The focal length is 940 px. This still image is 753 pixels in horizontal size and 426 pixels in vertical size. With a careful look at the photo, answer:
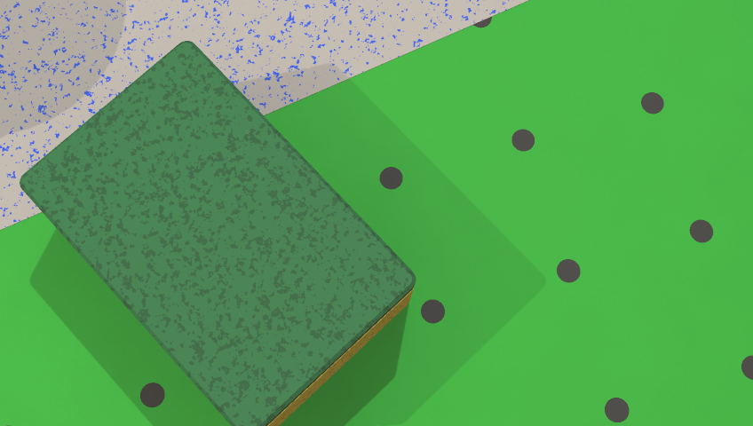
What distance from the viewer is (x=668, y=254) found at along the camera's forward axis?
0.280 m

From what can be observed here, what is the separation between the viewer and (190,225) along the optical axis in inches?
9.50

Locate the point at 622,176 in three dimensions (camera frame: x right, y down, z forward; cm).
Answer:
(7.4, -1.1, 28.5)

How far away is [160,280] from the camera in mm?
238

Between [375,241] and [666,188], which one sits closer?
[375,241]

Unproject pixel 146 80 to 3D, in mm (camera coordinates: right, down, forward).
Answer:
(-61, -35, 250)

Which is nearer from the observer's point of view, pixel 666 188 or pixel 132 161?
pixel 132 161

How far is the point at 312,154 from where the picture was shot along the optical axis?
28.6 cm

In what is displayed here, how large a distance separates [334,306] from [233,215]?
3.5 cm

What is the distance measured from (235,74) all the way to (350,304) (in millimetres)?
93

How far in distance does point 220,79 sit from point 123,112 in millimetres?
27

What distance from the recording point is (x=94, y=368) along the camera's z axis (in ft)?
0.889

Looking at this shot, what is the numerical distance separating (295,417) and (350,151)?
8.0 centimetres

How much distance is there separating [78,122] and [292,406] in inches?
4.37

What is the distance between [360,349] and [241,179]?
6.4cm

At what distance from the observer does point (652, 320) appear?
275 mm

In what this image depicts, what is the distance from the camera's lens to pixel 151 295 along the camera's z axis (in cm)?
23.7

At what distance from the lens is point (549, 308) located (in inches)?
10.86

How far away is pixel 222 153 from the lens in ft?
0.806

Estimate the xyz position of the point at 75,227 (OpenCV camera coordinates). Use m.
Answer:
(-0.077, 0.004, 0.241)
